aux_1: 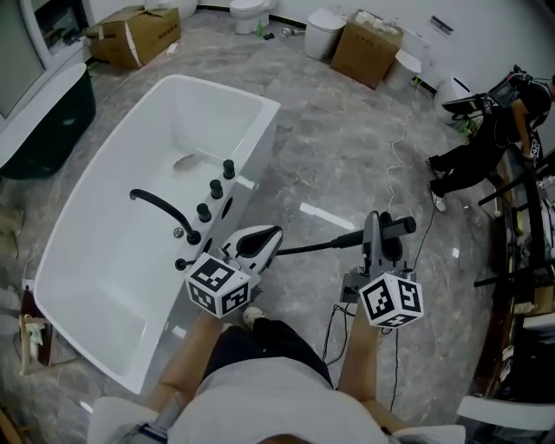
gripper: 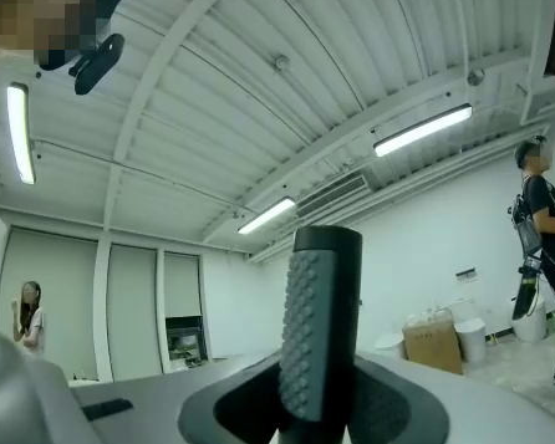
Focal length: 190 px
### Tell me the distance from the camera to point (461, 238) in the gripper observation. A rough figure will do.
The depth at point (461, 238) in the gripper observation is 191 cm.

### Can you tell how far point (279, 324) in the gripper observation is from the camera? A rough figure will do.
The distance from the camera to point (279, 324) in the gripper observation comes out to 385 cm.

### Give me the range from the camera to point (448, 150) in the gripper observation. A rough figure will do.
Point (448, 150) in the gripper observation appears at a camera distance of 218 cm.

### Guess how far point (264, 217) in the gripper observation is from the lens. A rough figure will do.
Point (264, 217) in the gripper observation sits 295 cm from the camera.

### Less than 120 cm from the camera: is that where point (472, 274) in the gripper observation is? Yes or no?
no

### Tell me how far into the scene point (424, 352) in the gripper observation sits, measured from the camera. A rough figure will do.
The picture puts point (424, 352) in the gripper observation at a depth of 130 cm.

